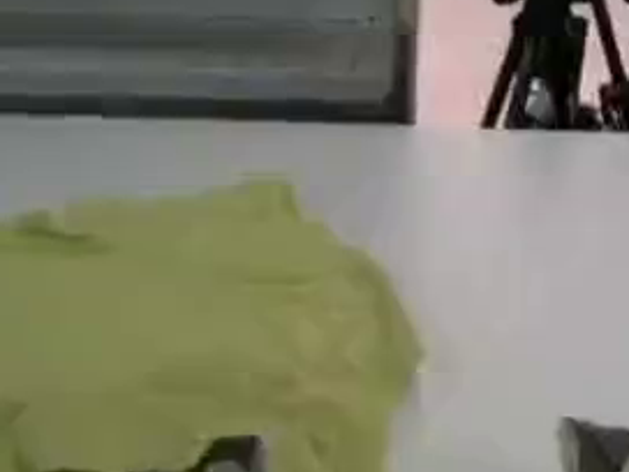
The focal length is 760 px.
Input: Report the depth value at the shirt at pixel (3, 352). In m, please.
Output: ~0.366 m
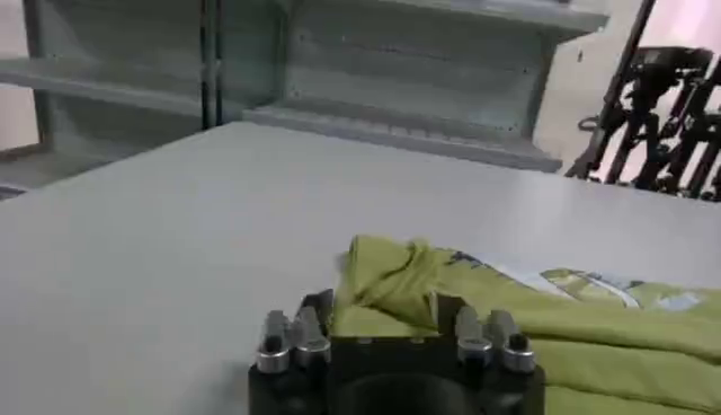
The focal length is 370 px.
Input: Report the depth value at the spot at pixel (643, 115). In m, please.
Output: ~1.067 m
